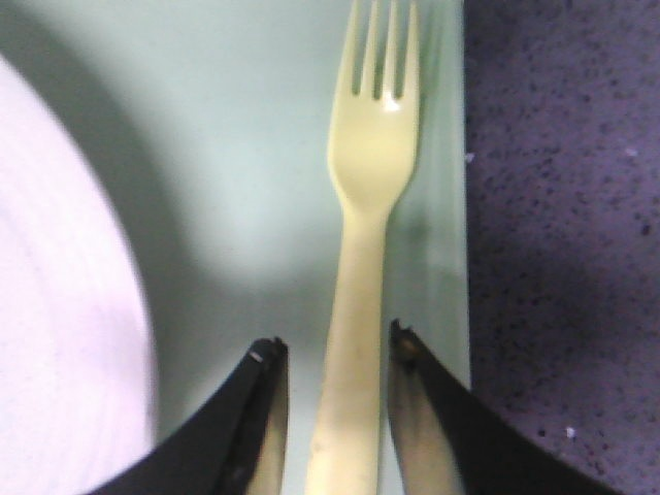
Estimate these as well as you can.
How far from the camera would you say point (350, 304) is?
149 mm

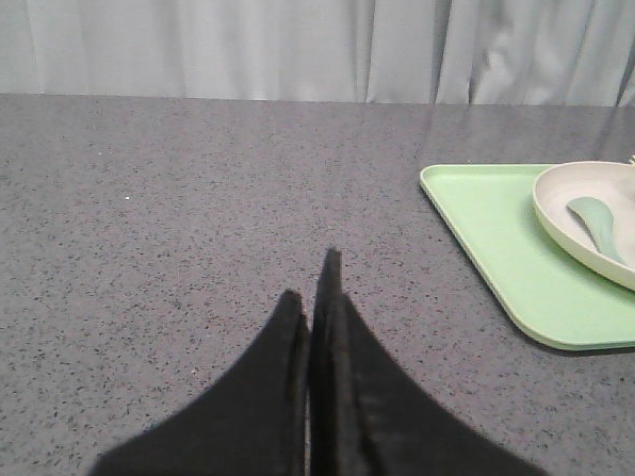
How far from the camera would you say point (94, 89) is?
699 mm

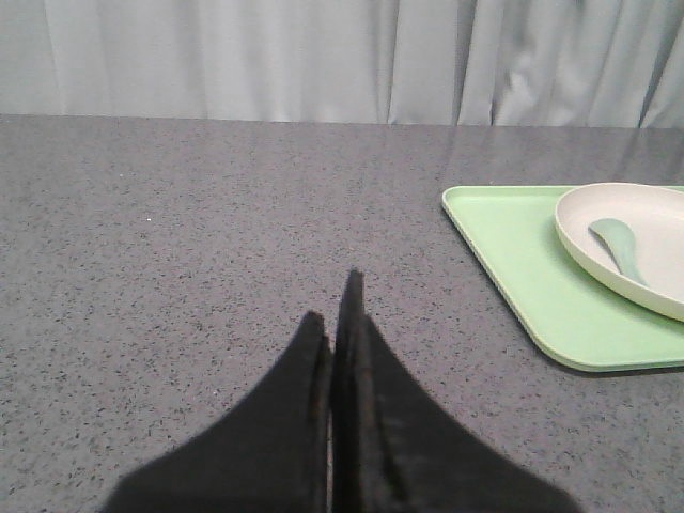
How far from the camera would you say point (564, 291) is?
434 mm

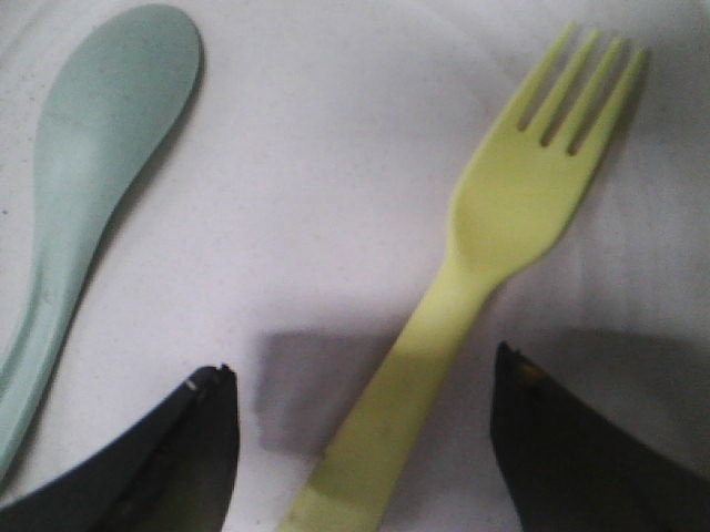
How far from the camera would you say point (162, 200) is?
151 mm

